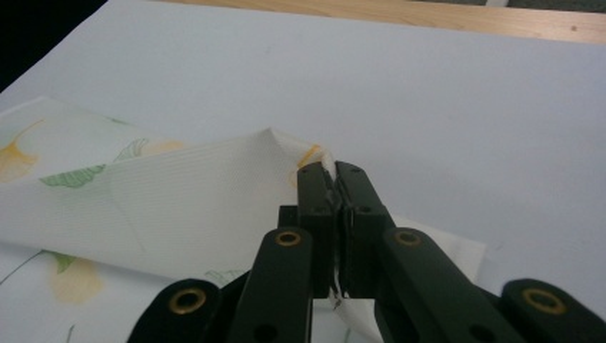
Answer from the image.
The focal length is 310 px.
Tell me which of pixel <305, 56> and pixel <435, 267> sits nearer to the lens.
pixel <435, 267>
Between pixel <305, 56> and pixel <323, 32>, what's the distance? (Unit: cm) Just the number.
3
please estimate depth for pixel <106, 123>
(Unit: cm) Just the number.
26
Judging from the image, how far is pixel <232, 95> from pixel <435, 267>? (Unit: cm) Just the number.
22
